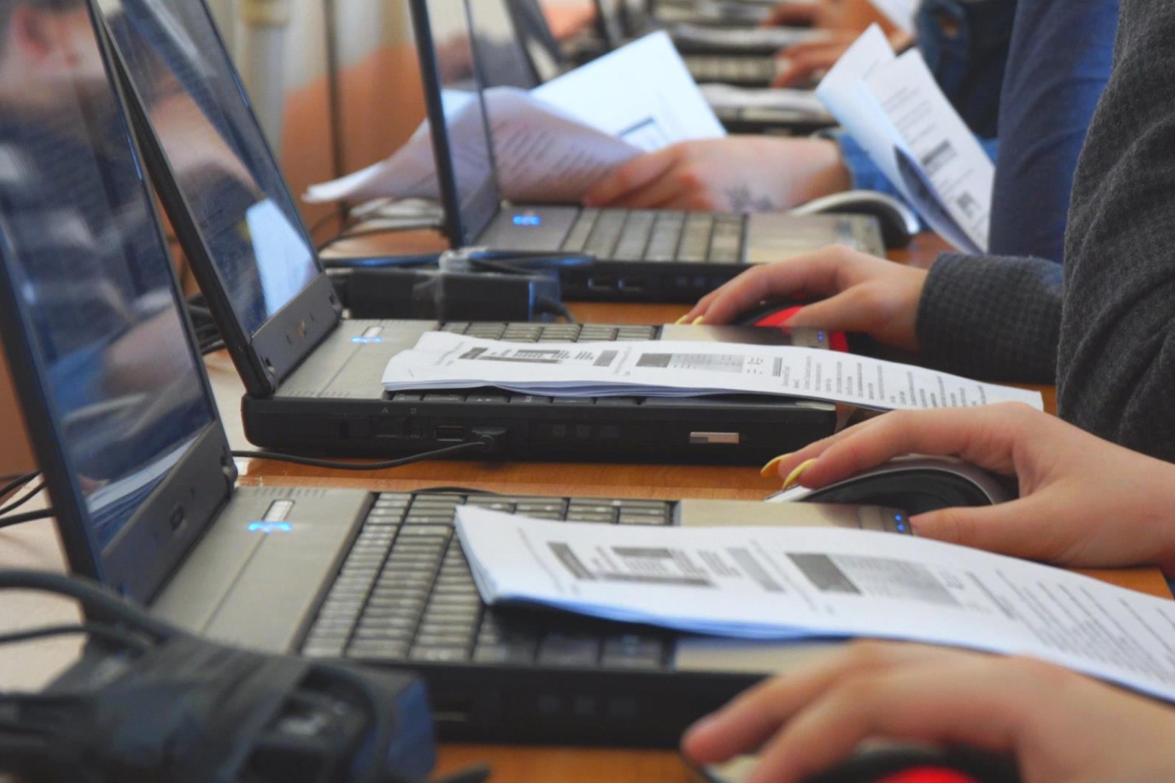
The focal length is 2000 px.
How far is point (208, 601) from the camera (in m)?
0.684
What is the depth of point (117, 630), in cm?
61.7
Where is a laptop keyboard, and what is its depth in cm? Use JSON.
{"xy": [445, 602], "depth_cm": 66.9}
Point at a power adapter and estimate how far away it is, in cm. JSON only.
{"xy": [448, 294], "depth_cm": 102.9}
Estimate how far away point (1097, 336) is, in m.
0.866
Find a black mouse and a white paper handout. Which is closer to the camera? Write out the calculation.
Black mouse: pixel (909, 487), depth ~ 76.1 cm
White paper handout: pixel (863, 597), depth ~ 66.6 cm
Comparison: 66.6 < 76.1
Answer: white paper handout
